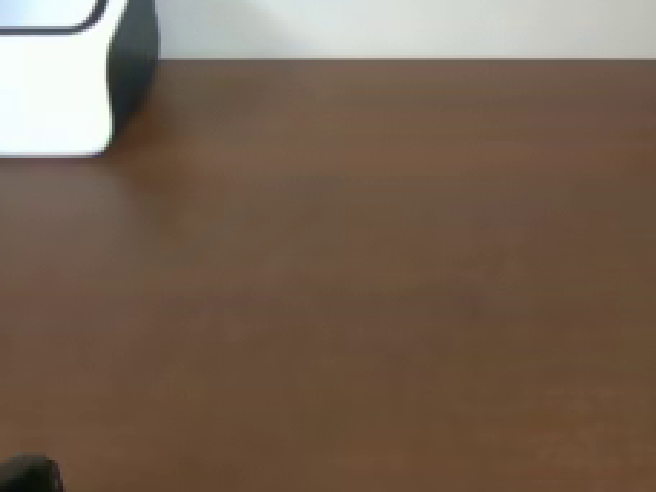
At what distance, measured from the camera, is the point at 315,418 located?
1.165 ft

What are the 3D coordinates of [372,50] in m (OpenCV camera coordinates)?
(0.032, -0.134, 0.637)

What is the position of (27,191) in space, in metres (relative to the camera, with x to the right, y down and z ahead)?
(-0.150, -0.030, 0.521)

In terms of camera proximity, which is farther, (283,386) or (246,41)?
(246,41)

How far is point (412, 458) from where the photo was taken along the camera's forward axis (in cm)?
33.2

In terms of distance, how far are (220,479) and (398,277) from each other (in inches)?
4.95

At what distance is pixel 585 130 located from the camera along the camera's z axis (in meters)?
0.524

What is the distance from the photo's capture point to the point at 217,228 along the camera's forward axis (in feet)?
1.549

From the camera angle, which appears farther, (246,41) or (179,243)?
(246,41)

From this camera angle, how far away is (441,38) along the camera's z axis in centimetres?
62.3

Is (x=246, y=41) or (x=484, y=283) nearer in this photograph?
(x=484, y=283)

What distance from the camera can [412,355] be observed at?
1.237 ft

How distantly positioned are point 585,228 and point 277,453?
7.39 inches

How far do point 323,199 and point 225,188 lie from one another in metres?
0.054

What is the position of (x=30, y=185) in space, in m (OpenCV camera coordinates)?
(-0.151, -0.033, 0.526)

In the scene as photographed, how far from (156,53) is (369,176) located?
0.190 m

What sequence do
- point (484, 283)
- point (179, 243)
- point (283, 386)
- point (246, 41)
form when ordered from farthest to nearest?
point (246, 41) → point (179, 243) → point (484, 283) → point (283, 386)

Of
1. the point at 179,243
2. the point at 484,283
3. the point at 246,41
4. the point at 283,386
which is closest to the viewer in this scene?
the point at 283,386

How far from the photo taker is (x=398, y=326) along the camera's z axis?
1.292 ft

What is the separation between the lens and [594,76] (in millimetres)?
586

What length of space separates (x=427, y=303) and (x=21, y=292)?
0.584 feet

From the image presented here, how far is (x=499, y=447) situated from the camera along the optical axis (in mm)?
330

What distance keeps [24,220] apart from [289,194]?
0.127 m
